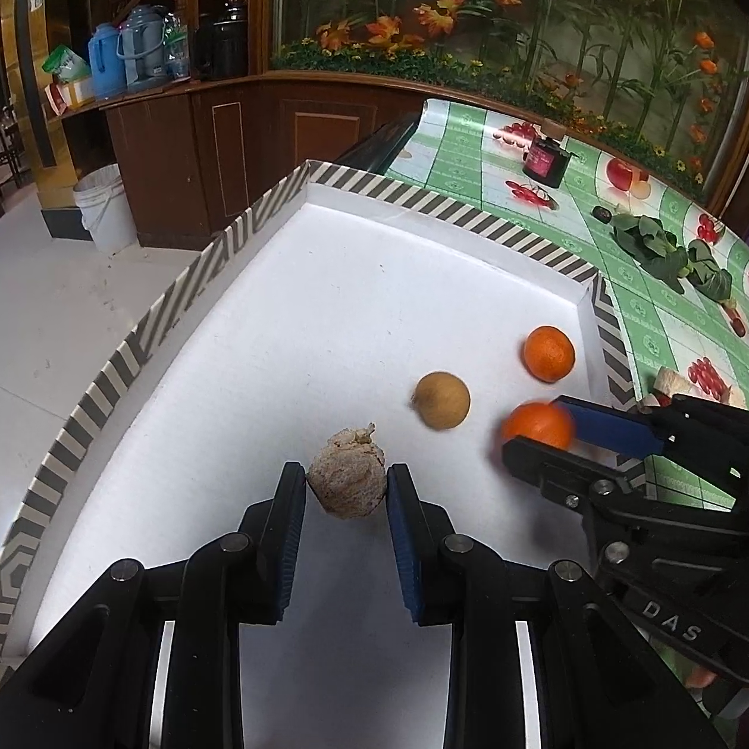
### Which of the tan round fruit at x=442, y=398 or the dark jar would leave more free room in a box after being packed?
The tan round fruit.

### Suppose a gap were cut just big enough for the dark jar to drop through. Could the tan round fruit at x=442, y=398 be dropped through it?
Yes.

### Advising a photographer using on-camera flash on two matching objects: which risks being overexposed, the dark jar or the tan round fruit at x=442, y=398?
The tan round fruit.

